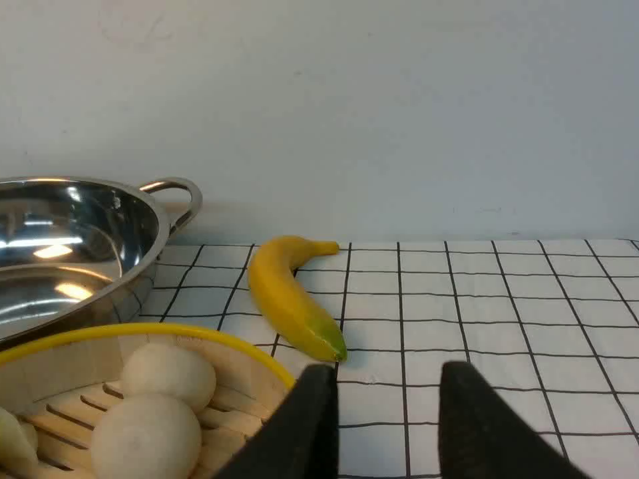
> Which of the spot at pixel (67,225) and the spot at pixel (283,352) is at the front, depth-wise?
the spot at pixel (283,352)
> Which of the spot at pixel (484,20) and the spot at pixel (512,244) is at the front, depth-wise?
the spot at pixel (484,20)
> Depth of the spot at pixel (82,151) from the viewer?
57.8 cm
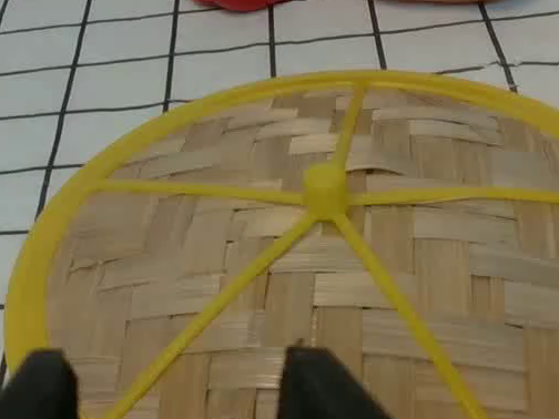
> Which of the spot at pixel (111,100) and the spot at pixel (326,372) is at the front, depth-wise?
the spot at pixel (326,372)
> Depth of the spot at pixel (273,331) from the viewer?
28.5 cm
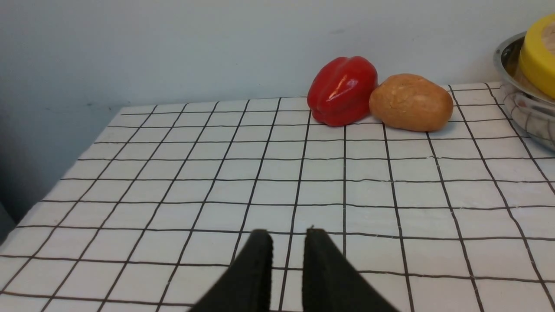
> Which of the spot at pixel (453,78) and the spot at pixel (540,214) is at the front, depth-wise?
the spot at pixel (540,214)
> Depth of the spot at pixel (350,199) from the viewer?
36.2 cm
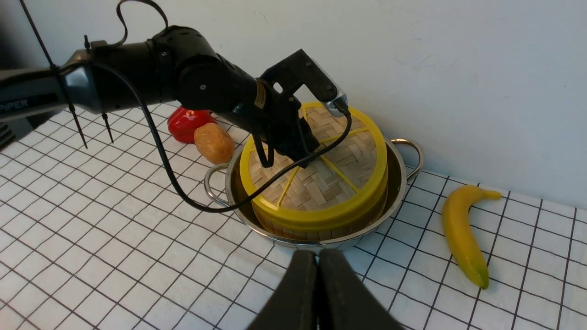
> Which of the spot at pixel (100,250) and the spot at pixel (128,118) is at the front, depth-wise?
the spot at pixel (100,250)
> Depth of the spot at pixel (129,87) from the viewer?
36.4 cm
